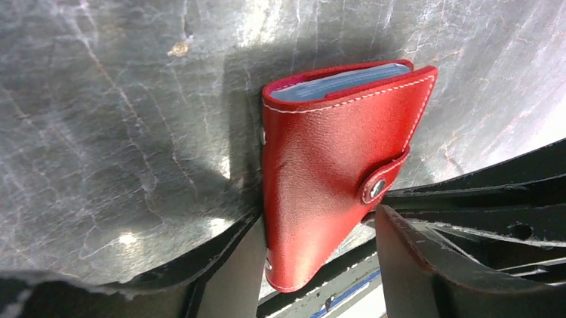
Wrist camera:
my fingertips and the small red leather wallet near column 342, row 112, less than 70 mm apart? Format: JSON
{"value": true}
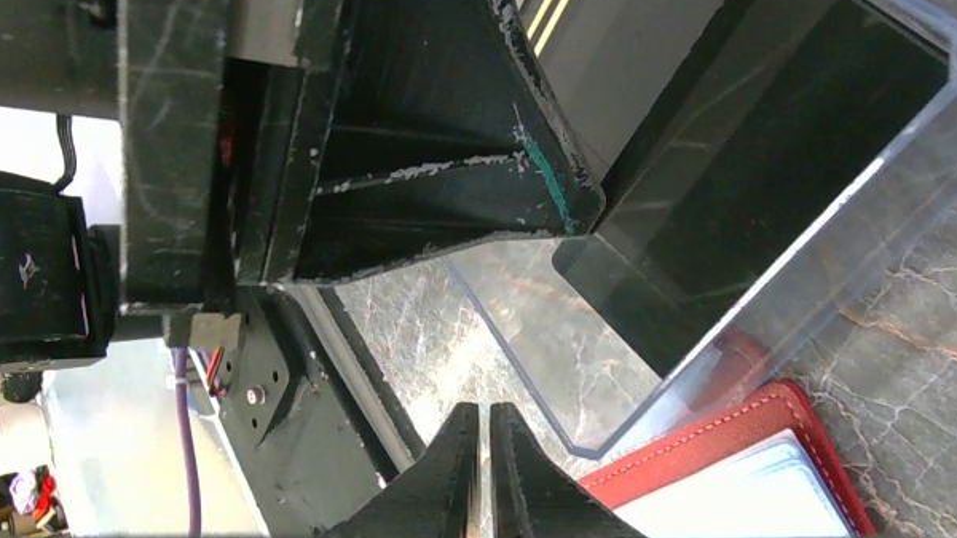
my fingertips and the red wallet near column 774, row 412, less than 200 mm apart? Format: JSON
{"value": true}
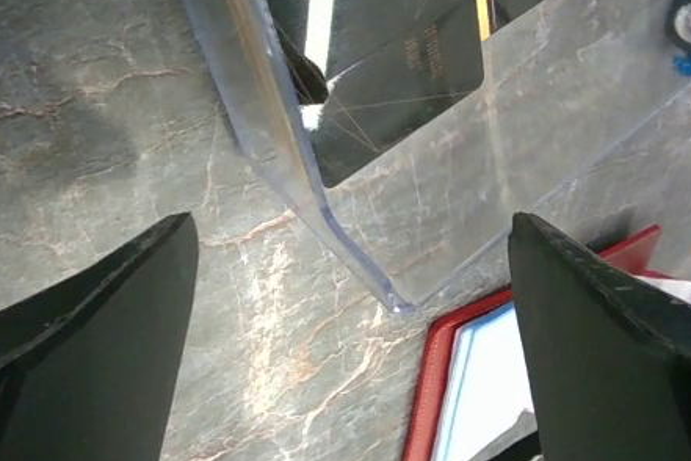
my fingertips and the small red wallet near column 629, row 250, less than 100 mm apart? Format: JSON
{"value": false}
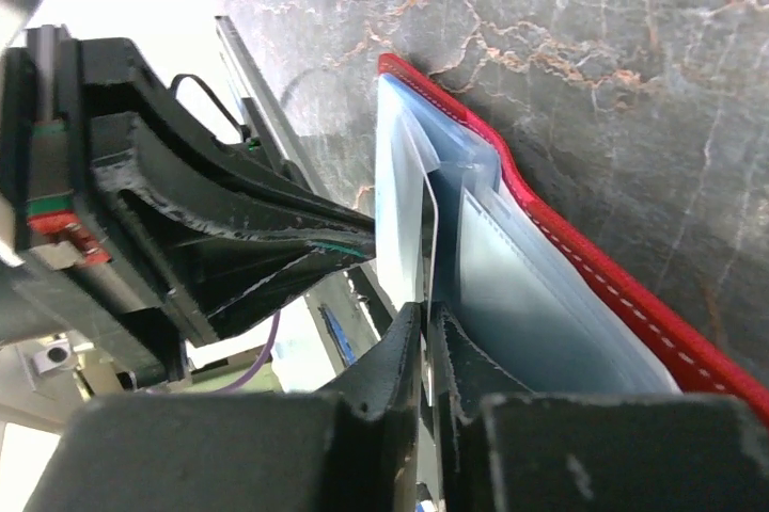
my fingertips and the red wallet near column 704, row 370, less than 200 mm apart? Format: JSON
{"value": true}
